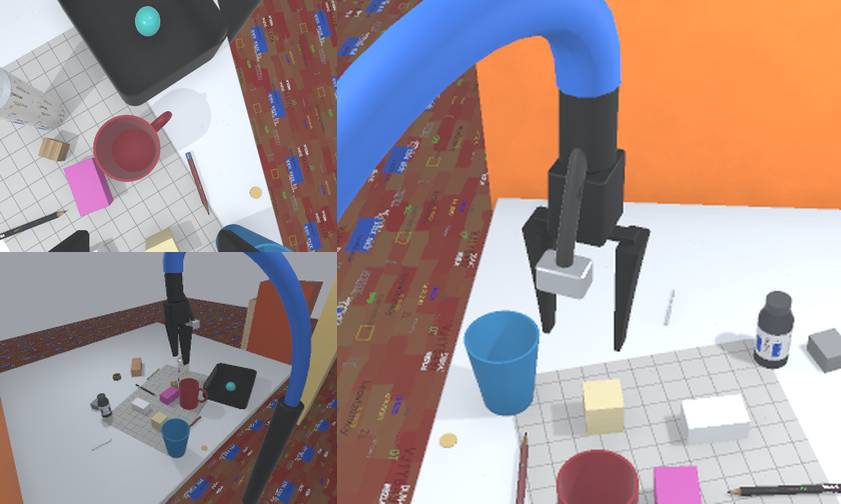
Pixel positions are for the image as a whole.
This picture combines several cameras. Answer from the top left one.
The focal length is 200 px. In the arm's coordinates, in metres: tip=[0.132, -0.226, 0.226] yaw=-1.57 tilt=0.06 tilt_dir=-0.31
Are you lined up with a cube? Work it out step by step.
Cube: pixel (54, 149)
Where the gripper would land: (150, 181)
Offset right in the picture ≈ -0.147 m
Offset up in the picture ≈ 0.052 m
Picture right, in the arm's axes = (cos(yaw), sin(yaw)) = (cos(-1.57), sin(-1.57)) = (0.001, -1.000)
Picture up, in the arm's axes = (-sin(yaw), cos(yaw)) = (1.000, 0.001)
Move = offset right * picture right + offset up * picture up = -0.147 * (0.001, -1.000) + 0.052 * (1.000, 0.001) = (0.052, 0.147) m
New position = tip + move = (0.132, -0.226) + (0.052, 0.147) = (0.184, -0.079) m
Distance to move = sqrt(0.052^2 + 0.147^2) = 0.156 m
Lined up (within 0.02 m)? 0.156 >= 0.02, so no
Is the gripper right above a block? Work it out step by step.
Block: pixel (88, 187)
Where the gripper would land: (150, 181)
Offset right in the picture ≈ -0.092 m
Offset up in the picture ≈ -0.003 m
Picture right, in the arm's axes = (cos(yaw), sin(yaw)) = (cos(-1.57), sin(-1.57)) = (0.001, -1.000)
Picture up, in the arm's axes = (-sin(yaw), cos(yaw)) = (1.000, 0.001)
Move = offset right * picture right + offset up * picture up = -0.092 * (0.001, -1.000) + (-0.003) * (1.000, 0.001) = (-0.003, 0.092) m
New position = tip + move = (0.132, -0.226) + (-0.003, 0.092) = (0.129, -0.134) m
Distance to move = sqrt((-0.003)^2 + 0.092^2) = 0.092 m
Lined up (within 0.02 m)? 0.092 >= 0.02, so no
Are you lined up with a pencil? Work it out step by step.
Pencil: pixel (197, 181)
Where the gripper would land: (150, 181)
Offset right in the picture ≈ 0.076 m
Offset up in the picture ≈ 0.001 m
Picture right, in the arm's axes = (cos(yaw), sin(yaw)) = (cos(-1.57), sin(-1.57)) = (0.001, -1.000)
Picture up, in the arm's axes = (-sin(yaw), cos(yaw)) = (1.000, 0.001)
Move = offset right * picture right + offset up * picture up = 0.076 * (0.001, -1.000) + 0.001 * (1.000, 0.001) = (0.001, -0.076) m
New position = tip + move = (0.132, -0.226) + (0.001, -0.076) = (0.133, -0.302) m
Distance to move = sqrt(0.001^2 + (-0.076)^2) = 0.076 m
Lined up (within 0.02 m)? 0.076 >= 0.02, so no
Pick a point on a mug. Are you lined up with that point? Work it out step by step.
Mug: pixel (128, 146)
Where the gripper would land: (150, 181)
Offset right in the picture ≈ -0.037 m
Offset up in the picture ≈ 0.058 m
Picture right, in the arm's axes = (cos(yaw), sin(yaw)) = (cos(-1.57), sin(-1.57)) = (0.001, -1.000)
Picture up, in the arm's axes = (-sin(yaw), cos(yaw)) = (1.000, 0.001)
Move = offset right * picture right + offset up * picture up = -0.037 * (0.001, -1.000) + 0.058 * (1.000, 0.001) = (0.058, 0.037) m
New position = tip + move = (0.132, -0.226) + (0.058, 0.037) = (0.190, -0.189) m
Distance to move = sqrt(0.058^2 + 0.037^2) = 0.069 m
Lined up (within 0.02 m)? 0.069 >= 0.02, so no
